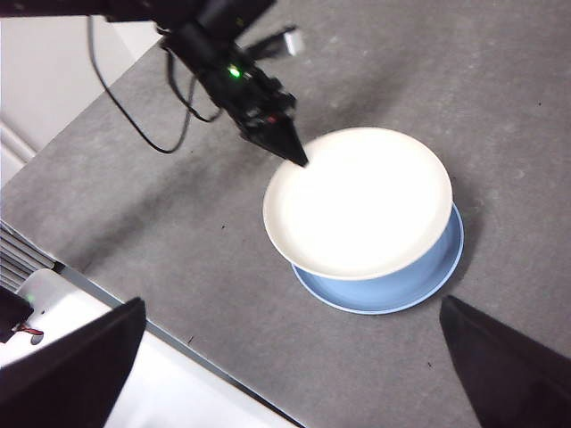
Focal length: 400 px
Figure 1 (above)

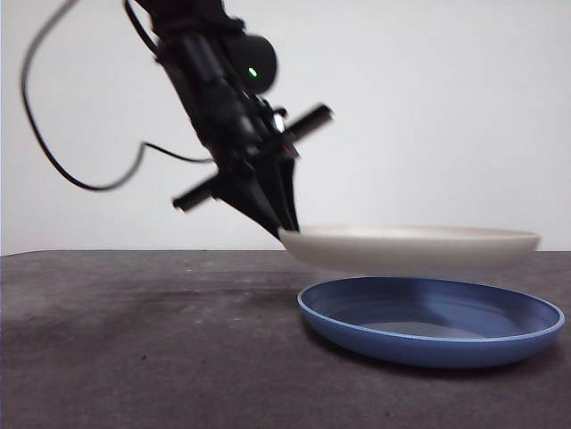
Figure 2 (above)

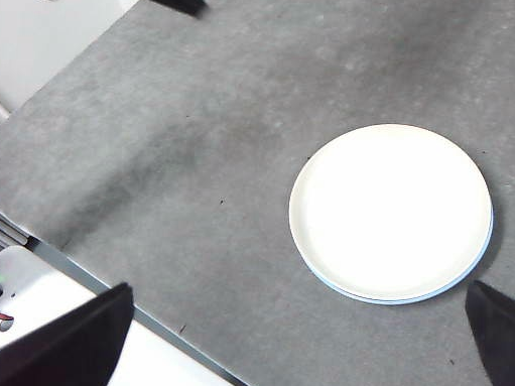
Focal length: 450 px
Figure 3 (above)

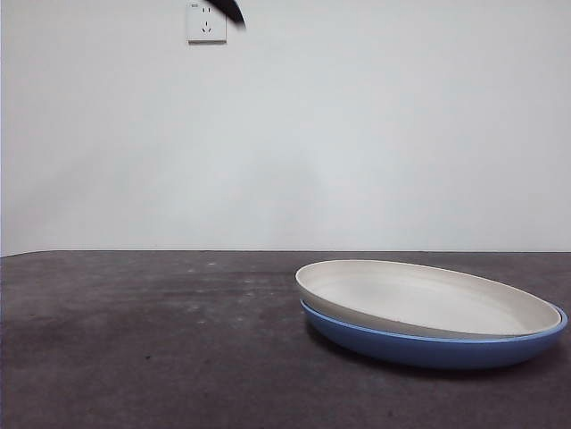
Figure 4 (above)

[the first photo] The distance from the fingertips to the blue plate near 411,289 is 13 inches.
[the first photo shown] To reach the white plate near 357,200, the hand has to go right.
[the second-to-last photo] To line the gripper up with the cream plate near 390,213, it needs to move 4 inches right.
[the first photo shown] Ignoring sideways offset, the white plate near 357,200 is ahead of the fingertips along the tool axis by 12 inches.
